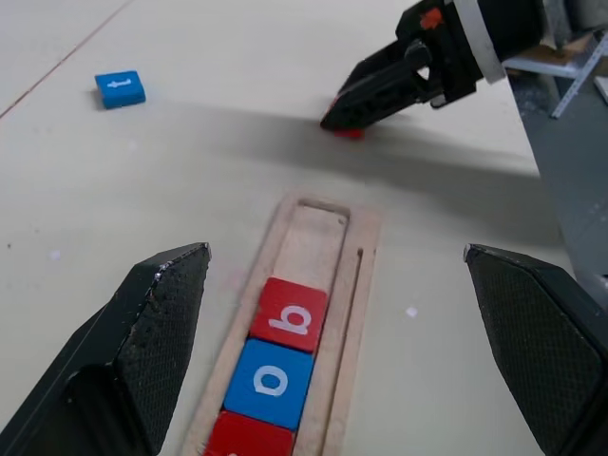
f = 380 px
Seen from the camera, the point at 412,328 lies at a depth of 18.1 centimetres.
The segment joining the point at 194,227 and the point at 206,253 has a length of 10.9 centimetres.
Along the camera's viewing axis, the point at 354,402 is 15.8 centimetres out.
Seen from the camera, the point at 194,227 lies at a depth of 20.4 centimetres.
